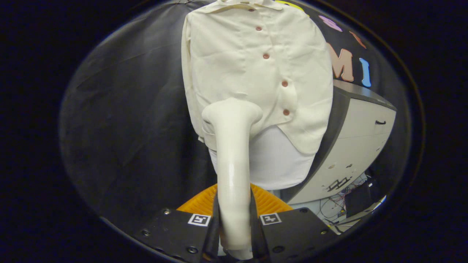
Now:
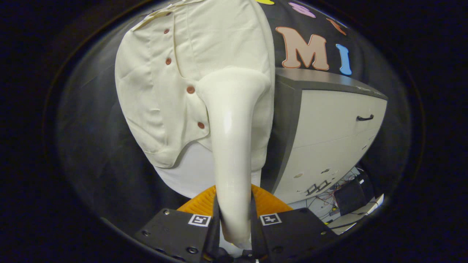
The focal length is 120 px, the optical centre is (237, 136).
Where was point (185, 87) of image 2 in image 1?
[281, 80]
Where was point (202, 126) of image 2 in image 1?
[288, 112]
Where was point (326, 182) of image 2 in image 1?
[346, 179]
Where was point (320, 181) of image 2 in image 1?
[342, 177]
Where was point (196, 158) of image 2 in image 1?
[268, 141]
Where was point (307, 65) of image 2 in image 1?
[337, 76]
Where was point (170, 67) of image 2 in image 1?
[269, 60]
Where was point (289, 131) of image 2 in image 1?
[339, 124]
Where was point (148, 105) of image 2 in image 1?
[235, 86]
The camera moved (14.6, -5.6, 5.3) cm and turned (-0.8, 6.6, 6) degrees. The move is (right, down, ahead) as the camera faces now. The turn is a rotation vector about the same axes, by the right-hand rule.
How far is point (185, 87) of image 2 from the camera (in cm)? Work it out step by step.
Same point in image 1: (281, 80)
Lens distortion: too large to triangulate
Depth by eye ≈ 18.0 cm
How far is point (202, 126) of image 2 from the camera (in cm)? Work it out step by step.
Same point in image 1: (288, 112)
Lens distortion: too large to triangulate
Depth by eye ≈ 21.8 cm
